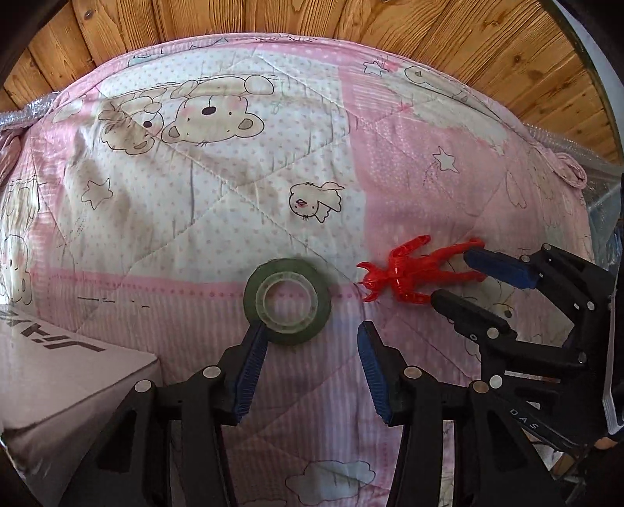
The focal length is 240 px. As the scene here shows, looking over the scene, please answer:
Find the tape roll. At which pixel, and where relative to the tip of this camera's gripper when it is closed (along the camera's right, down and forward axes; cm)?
[288,302], offset (-1.3, -1.4, 0.1)

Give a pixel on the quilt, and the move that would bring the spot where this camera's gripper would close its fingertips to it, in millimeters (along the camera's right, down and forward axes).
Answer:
(273,195), offset (-23, -76, 10)

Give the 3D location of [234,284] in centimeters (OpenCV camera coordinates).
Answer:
(-4.3, 1.1, 12.9)

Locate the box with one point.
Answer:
[59,369]

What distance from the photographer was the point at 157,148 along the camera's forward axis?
0.130 metres

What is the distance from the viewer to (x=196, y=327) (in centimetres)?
12.1

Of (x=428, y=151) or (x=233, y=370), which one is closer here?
(x=233, y=370)

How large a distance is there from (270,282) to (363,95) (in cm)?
17.8

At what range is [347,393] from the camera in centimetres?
13.1

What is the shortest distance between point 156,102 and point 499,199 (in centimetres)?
33.8

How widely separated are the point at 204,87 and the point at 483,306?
29.5 cm

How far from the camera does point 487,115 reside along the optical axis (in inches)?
8.36

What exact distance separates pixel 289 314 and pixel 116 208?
13.6 centimetres

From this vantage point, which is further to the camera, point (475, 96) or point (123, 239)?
point (475, 96)

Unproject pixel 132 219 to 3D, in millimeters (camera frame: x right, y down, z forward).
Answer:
(-115, -29, 121)

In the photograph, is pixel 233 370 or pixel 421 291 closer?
pixel 233 370

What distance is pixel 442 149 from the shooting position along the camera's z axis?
7.05 inches

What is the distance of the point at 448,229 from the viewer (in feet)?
0.538

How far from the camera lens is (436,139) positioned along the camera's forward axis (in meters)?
0.180

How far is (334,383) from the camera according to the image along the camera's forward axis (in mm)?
131
